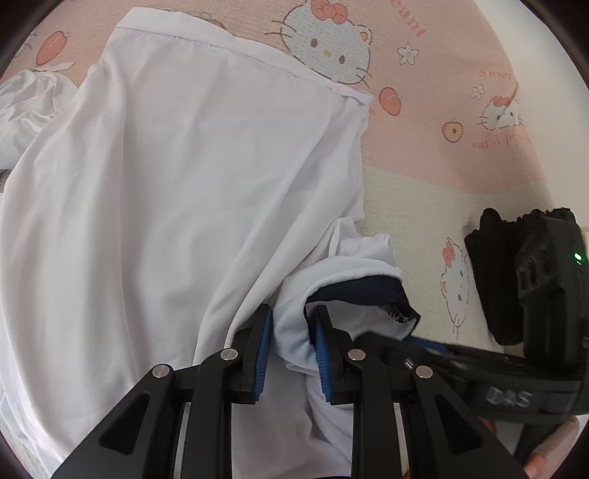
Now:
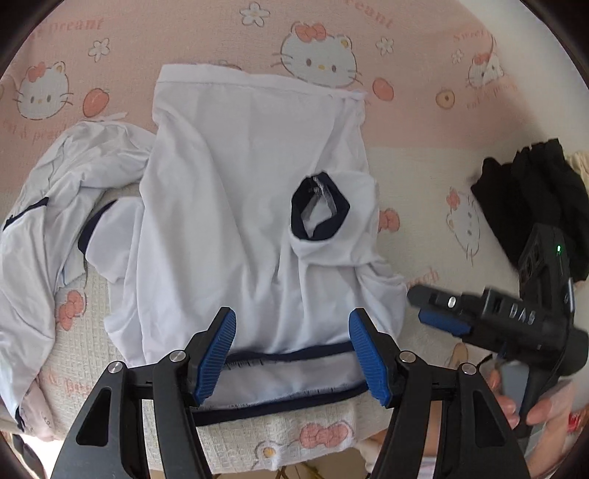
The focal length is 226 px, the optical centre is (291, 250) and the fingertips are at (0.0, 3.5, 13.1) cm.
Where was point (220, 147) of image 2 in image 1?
[150, 124]
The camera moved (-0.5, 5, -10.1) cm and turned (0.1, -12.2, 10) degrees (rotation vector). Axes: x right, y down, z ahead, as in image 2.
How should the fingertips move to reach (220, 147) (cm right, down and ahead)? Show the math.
Match in image 1: (150, 124)
Lens distortion: too large to triangulate
Estimated depth ≈ 24.8 cm
Right of the camera ≈ -8.8 cm
Down from the camera ≈ -12.7 cm
From the fingertips = (right, down, depth) - fingertips = (-8.8, -12.7, 24.8) - (0.0, 3.5, 13.1) = (-8.8, -16.2, 11.7) cm
If I closed now, would that point be between the fingertips? no
